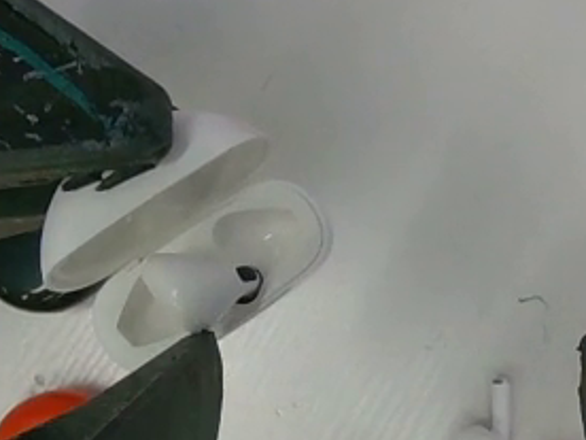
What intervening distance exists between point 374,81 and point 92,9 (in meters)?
0.106

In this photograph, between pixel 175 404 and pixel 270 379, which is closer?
pixel 175 404

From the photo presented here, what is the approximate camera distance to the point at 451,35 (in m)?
0.296

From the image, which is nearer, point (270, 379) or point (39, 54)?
point (39, 54)

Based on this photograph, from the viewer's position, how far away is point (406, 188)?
29.3 centimetres

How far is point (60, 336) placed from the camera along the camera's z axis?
30.7 centimetres

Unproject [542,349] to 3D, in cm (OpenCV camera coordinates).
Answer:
(8.7, 4.5, 28.0)

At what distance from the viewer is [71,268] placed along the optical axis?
0.489 feet

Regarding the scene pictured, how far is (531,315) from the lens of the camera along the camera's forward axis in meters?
0.282

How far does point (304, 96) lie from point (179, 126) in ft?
0.525

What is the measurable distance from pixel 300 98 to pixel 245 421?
0.116 m

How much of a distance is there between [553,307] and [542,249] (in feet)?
0.067

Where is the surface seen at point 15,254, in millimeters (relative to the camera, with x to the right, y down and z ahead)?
(-92, 12, 293)

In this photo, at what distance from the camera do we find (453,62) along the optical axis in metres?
0.295

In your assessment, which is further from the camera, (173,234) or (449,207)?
(449,207)

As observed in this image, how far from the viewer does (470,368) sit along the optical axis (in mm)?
283

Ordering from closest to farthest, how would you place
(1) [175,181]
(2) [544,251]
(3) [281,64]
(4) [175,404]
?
(4) [175,404] → (1) [175,181] → (2) [544,251] → (3) [281,64]

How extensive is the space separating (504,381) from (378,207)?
0.246 ft

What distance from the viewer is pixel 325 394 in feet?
0.952

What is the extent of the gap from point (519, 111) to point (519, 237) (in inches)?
1.76

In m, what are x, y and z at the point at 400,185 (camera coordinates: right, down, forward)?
(0.038, -0.012, 0.293)

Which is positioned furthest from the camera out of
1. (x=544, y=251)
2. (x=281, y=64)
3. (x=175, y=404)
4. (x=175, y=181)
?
(x=281, y=64)

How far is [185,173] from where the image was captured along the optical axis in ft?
0.471
